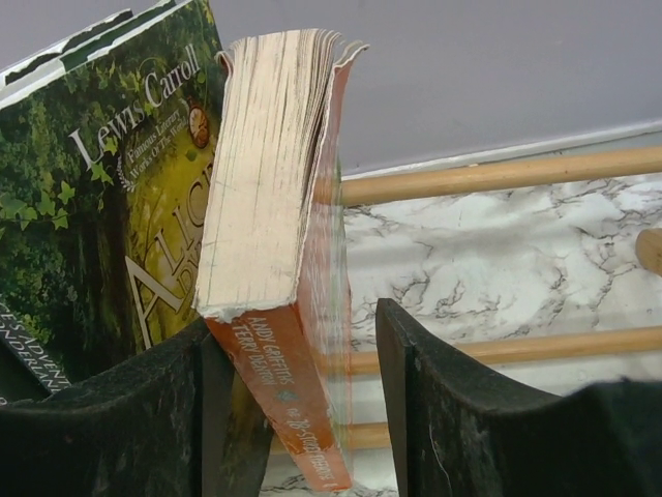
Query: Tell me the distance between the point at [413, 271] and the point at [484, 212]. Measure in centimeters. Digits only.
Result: 8
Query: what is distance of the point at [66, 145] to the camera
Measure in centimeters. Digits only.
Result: 11
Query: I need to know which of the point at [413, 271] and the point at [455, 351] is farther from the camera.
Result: point at [413, 271]
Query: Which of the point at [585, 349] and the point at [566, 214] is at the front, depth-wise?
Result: point at [585, 349]
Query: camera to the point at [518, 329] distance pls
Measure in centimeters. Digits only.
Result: 34
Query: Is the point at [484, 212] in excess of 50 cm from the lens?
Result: No
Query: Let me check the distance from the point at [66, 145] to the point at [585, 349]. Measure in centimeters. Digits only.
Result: 30
